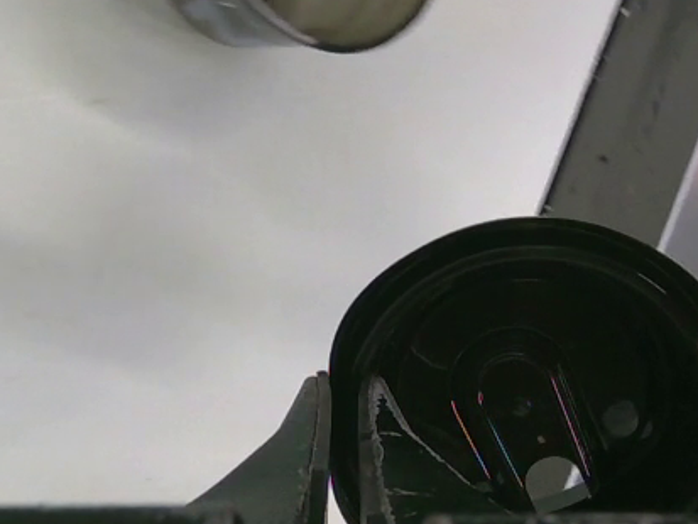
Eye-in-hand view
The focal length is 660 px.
| more distant of the surface at column 313, row 465 / the surface at column 247, row 430 | surface at column 247, row 430 |
| more distant of the surface at column 225, row 161 / the surface at column 448, row 166 | surface at column 448, row 166 |
| depth reading for the surface at column 379, row 158 (inches) | 13.5 |
| viewer distance to the surface at column 166, row 418 (inches) | 11.8 |
| the surface at column 179, row 413 range from camera (inches) | 11.9 |
| est. distance the surface at column 313, row 465 to the surface at column 225, row 161 (inches) | 8.9 |
